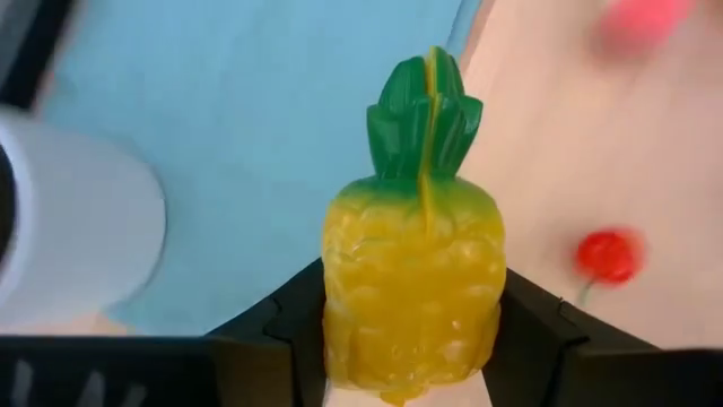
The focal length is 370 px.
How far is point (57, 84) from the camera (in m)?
0.217
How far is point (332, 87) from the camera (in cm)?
19.2
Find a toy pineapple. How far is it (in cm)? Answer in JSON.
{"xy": [412, 256], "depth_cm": 7.1}
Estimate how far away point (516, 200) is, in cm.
17.7
